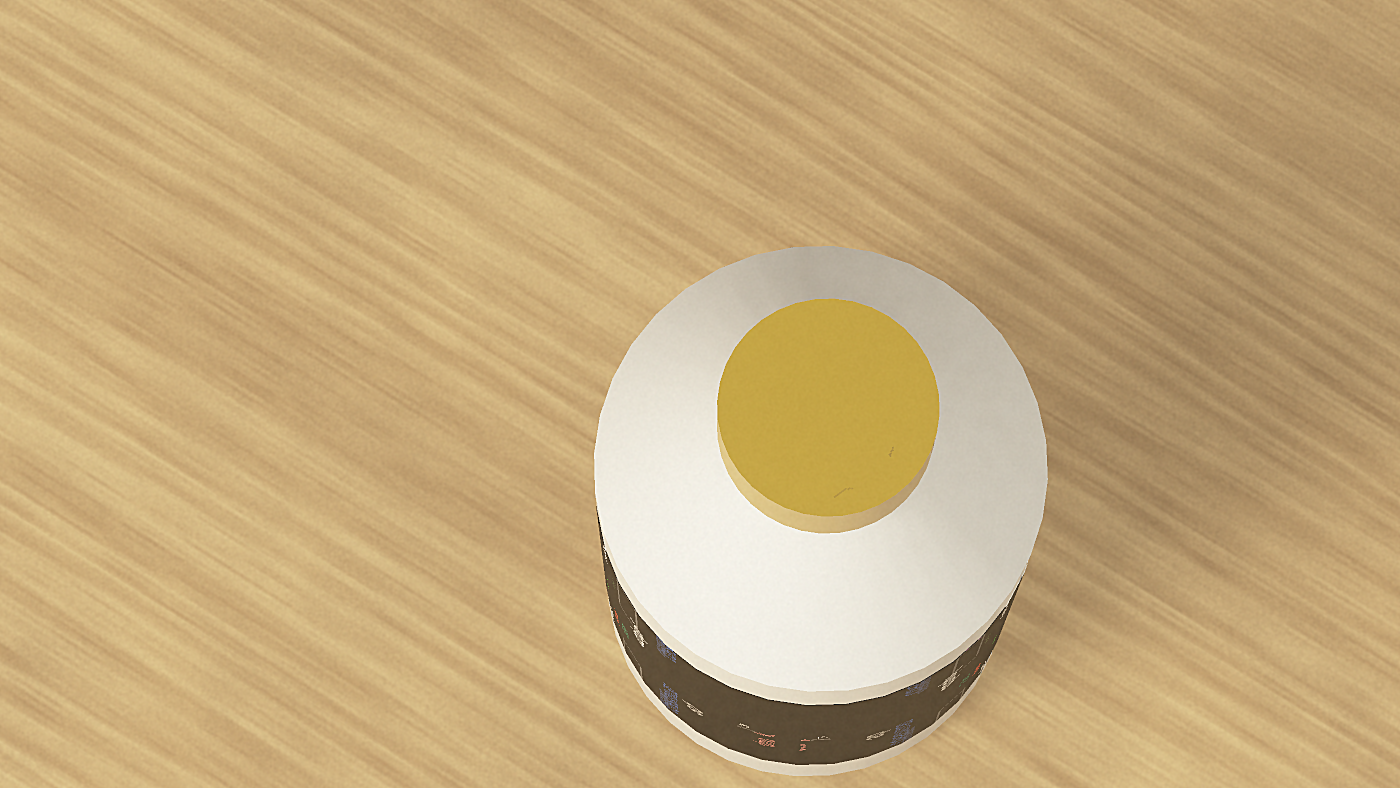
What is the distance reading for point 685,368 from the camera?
0.67 metres

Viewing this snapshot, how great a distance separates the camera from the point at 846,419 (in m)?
0.64

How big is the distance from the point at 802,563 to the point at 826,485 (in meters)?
0.02

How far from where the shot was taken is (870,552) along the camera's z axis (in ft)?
2.14

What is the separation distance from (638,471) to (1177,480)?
138 millimetres

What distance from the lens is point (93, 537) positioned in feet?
2.53

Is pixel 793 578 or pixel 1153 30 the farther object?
pixel 1153 30

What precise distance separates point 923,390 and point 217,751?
0.18 meters

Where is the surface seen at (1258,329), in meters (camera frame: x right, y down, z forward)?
(0.092, -0.011, 0.779)

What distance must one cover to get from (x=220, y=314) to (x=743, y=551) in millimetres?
156

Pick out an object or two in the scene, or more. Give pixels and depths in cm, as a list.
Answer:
- bottle (816, 506): 63.2 cm

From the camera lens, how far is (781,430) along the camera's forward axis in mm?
634

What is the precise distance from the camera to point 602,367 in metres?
0.78

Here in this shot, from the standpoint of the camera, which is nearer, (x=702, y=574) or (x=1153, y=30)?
(x=702, y=574)

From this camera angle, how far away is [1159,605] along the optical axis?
0.77m

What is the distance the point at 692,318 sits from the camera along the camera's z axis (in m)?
0.67

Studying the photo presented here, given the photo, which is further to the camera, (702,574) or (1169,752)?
(1169,752)

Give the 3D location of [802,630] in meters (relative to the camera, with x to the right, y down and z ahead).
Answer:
(0.014, 0.033, 0.662)
